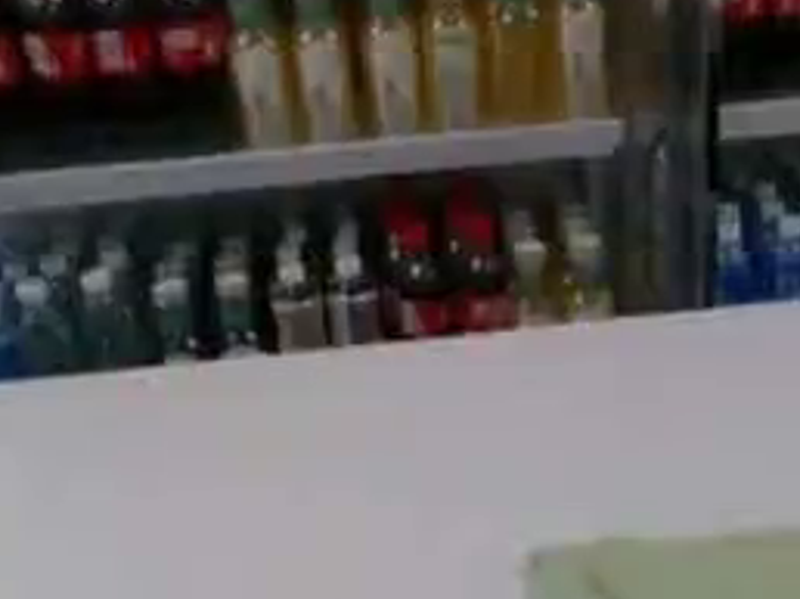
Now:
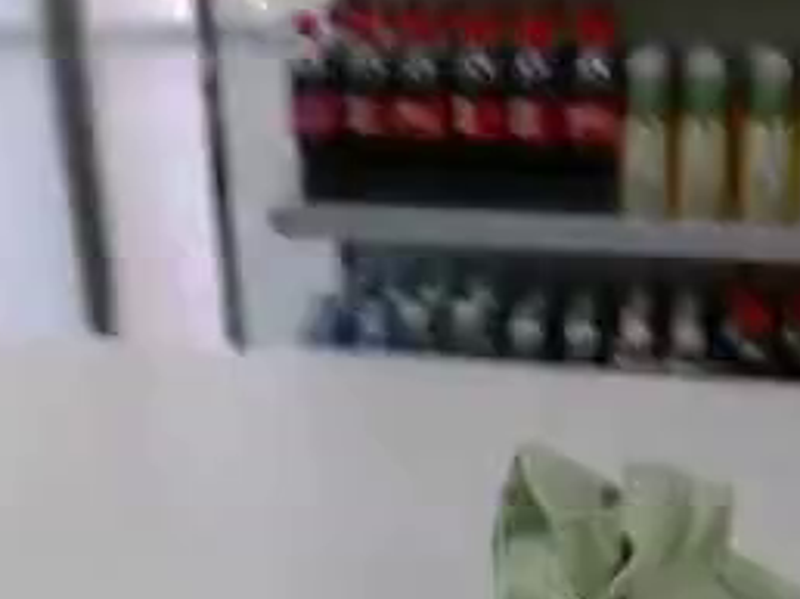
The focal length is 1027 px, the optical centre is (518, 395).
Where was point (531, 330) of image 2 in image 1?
[178, 288]
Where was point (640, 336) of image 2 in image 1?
[296, 277]
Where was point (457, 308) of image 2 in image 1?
[88, 280]
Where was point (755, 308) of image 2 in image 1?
[413, 222]
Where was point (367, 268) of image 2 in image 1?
out of view
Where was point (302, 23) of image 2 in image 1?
out of view
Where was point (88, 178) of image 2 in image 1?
out of view
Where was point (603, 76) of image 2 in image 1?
out of view
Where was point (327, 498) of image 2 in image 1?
out of view
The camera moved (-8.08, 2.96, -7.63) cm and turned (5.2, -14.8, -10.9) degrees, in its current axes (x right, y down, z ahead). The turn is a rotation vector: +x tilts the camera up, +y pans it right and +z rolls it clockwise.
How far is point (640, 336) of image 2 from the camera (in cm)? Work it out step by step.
In image 1: (296, 277)
Lens distortion: small
With the camera's turn undone = (296, 277) rotated by (-5.2, 14.8, 10.9) degrees = (581, 358)
Shift in x = 581 - 640 = -59 px
Pixels from centre = 581 - 518 = 63 px
Depth = (focal length * move right - pixels from centre * move ahead) / shift = (1027 * (-8.08) - 63 * (-7.63)) / (-59) = (-8298.16 - (-480.69)) / (-59) = -7817.47 / (-59) = 132.5 cm
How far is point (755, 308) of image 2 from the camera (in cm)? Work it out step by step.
In image 1: (413, 222)
Lens distortion: small
With the camera's turn undone = (413, 222) rotated by (-5.2, 14.8, 10.9) degrees = (704, 324)
Shift in x = 704 - 755 = -51 px
Pixels from centre = 704 - 518 = 186 px
Depth = (focal length * move right - pixels from centre * move ahead) / shift = (1027 * (-8.08) - 186 * (-7.63)) / (-51) = (-8298.16 - (-1419.18)) / (-51) = -6878.98 / (-51) = 134.9 cm
